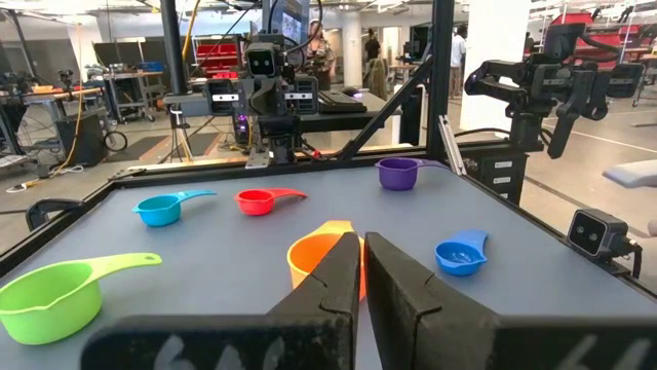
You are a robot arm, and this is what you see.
(1) The green cup lands on which side, left or right, if the image is flipped side-to-side?
Solution: right
(2) After a quarter turn to the left, which edge would the handle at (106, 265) be closer to, the bottom or top?
Solution: bottom
(3) Suppose the image were accidentally flipped left-to-right. On which side of centre would the green cup then be, left or right?
Solution: right
(4) Suppose the picture is rotated 180 degrees. Which side of the gripper would the handle then be on, right or left?
Solution: right
